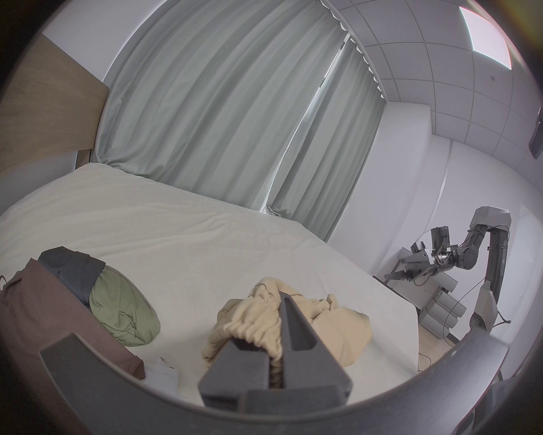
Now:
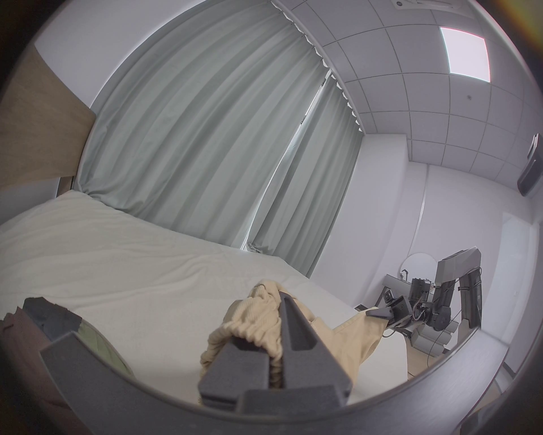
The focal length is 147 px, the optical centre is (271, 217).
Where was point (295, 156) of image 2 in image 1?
[315, 118]
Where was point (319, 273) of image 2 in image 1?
[335, 241]
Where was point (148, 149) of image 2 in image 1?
[165, 115]
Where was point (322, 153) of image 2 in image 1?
[342, 117]
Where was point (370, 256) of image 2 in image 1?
[387, 227]
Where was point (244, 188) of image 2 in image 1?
[263, 150]
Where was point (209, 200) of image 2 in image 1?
[228, 162]
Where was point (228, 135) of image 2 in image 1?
[246, 97]
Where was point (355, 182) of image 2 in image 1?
[376, 150]
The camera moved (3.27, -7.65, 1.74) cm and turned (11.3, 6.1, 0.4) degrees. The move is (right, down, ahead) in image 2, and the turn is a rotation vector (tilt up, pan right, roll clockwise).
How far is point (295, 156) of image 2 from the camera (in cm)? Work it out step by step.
In image 1: (315, 118)
Lens distortion: too large to triangulate
Estimated depth: about 145.4 cm
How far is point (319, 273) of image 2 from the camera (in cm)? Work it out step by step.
In image 1: (335, 241)
Lens distortion: small
With the camera's turn undone = (335, 241) rotated by (-11.3, -6.1, -0.4) degrees = (320, 270)
Parallax in y = 270 - 273 = -3 px, too small to triangulate
Estimated depth: about 210.5 cm
